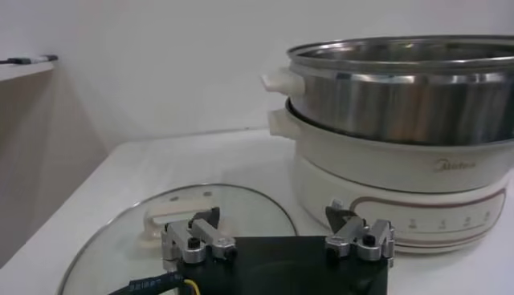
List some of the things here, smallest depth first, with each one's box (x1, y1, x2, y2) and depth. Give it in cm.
- stainless steel steamer pot: [263, 35, 514, 146]; 21.2 cm
- white electric cooker: [268, 108, 514, 253]; 26.5 cm
- glass pot lid: [57, 184, 296, 295]; 34.4 cm

